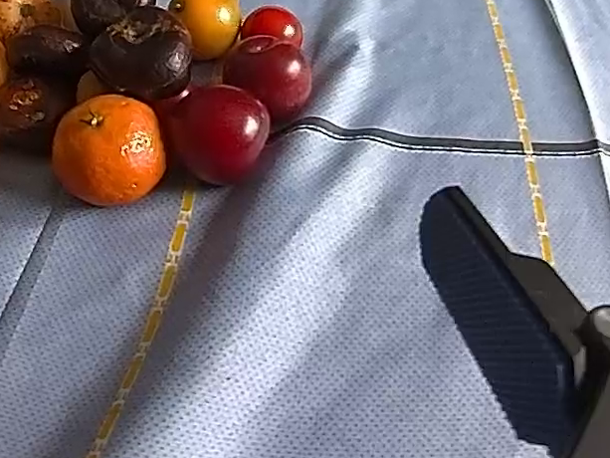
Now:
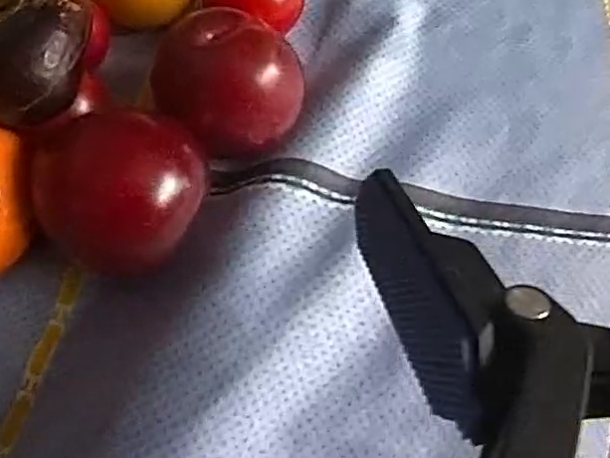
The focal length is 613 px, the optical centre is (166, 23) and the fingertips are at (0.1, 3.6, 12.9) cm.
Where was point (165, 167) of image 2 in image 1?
[248, 114]
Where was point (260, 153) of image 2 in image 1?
[291, 115]
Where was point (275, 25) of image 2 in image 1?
[292, 43]
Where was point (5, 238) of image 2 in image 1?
[154, 167]
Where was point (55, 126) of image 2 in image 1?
[174, 102]
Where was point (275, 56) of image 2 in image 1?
[296, 58]
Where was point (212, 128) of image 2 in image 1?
[266, 98]
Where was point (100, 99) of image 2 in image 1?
[195, 89]
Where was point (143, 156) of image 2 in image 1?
[235, 109]
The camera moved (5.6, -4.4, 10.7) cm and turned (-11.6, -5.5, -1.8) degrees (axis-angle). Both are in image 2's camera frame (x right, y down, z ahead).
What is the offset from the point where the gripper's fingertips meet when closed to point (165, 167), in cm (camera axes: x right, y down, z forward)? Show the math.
In image 1: (248, 114)
Lens distortion: small
With the camera's turn undone = (248, 114) rotated by (11.6, 5.5, 1.8) degrees = (307, -7)
Disparity in y = -7 - 167 = -174 px
Pixels from centre = -7 - 23 = -30 px
Depth = (focal length · move down - pixels from centre · move ahead) / disparity = (613 · (-4.4) - (-30) · 10.7) / (-174) = (-2697.2 - (-321)) / (-174) = -2376.2 / (-174) = 13.7 cm
Right of the camera = (x - centre x) · depth / focal length = (165 - 166) · 13.7 / 613 = 0.0 cm
Down from the camera = (y - centre y) · depth / focal length = (167 - 23) · 13.7 / 613 = 3.2 cm
Offset = (right, down, depth) - fingertips = (0.0, 3.2, 13.7) - (0.1, 3.6, 12.9) = (-0.1, -0.4, 0.8) cm
Between the fingers? maybe
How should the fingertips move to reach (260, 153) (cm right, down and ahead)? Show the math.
In image 1: (291, 115)
Lens distortion: small
With the camera's turn undone = (291, 115) rotated by (11.6, 5.5, 1.8) degrees = (351, -4)
Disparity in y = -4 - 153 = -157 px
Pixels from centre = -4 - 23 = -27 px
Depth = (focal length · move down - pixels from centre · move ahead) / disparity = (613 · (-4.4) - (-27) · 10.7) / (-157) = (-2697.2 - (-288.9)) / (-157) = -2408.3 / (-157) = 15.3 cm
Right of the camera = (x - centre x) · depth / focal length = (260 - 166) · 15.3 / 613 = 2.3 cm
Down from the camera = (y - centre y) · depth / focal length = (153 - 23) · 15.3 / 613 = 3.2 cm
Offset = (right, down, depth) - fingertips = (2.3, 3.2, 15.3) - (0.1, 3.6, 12.9) = (2.2, -0.4, 2.4) cm
Between the fingers? no
